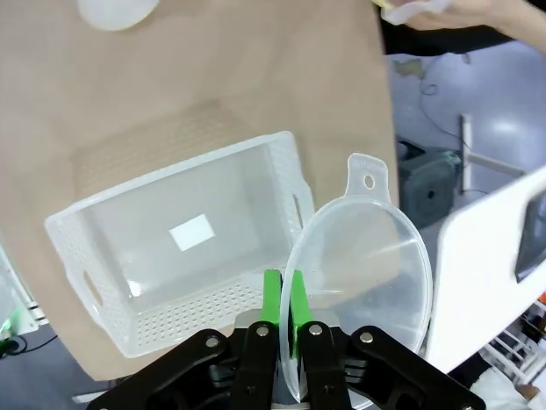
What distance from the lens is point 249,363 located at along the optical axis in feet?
0.29

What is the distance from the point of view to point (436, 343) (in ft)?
2.35

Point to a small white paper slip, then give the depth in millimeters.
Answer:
(191, 231), 411 millimeters

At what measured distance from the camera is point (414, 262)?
0.17 m

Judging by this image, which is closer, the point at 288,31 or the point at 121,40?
the point at 121,40

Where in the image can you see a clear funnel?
(362, 257)

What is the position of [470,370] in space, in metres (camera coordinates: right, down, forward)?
(1.223, 1.023, 1.494)

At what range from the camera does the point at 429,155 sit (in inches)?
44.43

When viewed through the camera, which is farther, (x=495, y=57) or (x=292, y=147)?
(x=495, y=57)

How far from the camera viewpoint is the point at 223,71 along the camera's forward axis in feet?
1.18

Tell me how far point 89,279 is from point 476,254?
778mm

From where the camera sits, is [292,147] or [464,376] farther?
[464,376]

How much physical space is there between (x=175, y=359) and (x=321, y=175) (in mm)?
383

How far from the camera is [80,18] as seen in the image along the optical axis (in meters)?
0.28

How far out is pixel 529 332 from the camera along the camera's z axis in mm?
2559

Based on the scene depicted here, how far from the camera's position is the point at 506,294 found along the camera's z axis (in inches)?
30.32

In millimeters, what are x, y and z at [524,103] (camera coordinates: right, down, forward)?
(1896, -776, 1763)

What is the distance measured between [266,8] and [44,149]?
32.9 cm

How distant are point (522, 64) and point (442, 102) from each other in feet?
3.40
